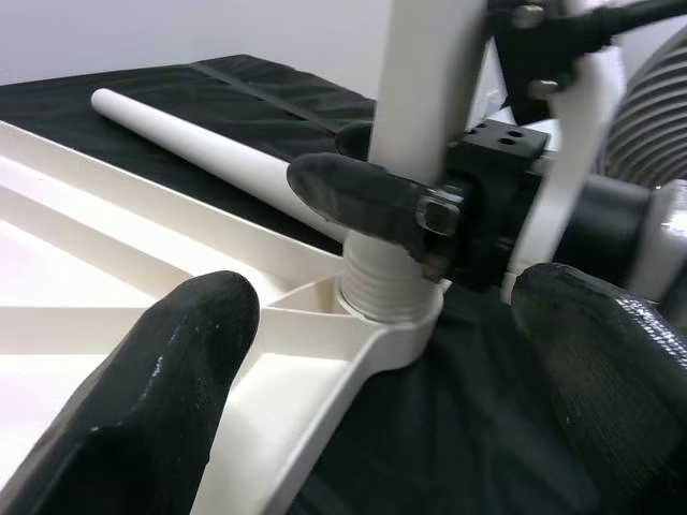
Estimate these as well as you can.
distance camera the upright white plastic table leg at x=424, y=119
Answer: 155 millimeters
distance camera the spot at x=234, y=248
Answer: 243 millimeters
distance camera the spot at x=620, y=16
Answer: 113 millimeters
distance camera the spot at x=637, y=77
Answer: 348 millimeters
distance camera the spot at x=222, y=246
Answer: 246 millimeters
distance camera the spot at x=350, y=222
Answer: 170 millimeters
